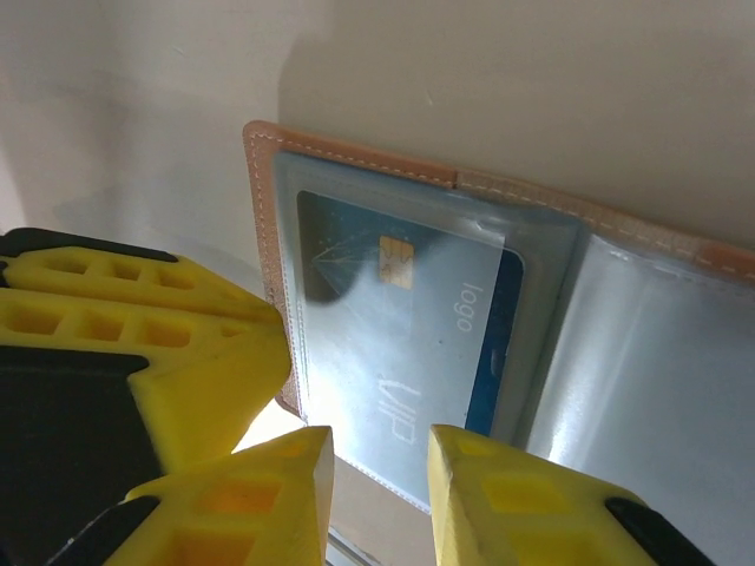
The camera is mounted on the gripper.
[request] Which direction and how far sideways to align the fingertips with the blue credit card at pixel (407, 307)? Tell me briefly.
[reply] Around 0.2 in right.
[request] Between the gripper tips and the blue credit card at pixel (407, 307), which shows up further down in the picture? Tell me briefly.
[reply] The gripper tips are further down in the picture.
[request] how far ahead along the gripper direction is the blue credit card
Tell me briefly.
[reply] 0.8 in forward.
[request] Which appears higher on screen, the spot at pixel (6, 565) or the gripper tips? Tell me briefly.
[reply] In the camera image, the gripper tips appear higher than the spot at pixel (6, 565).
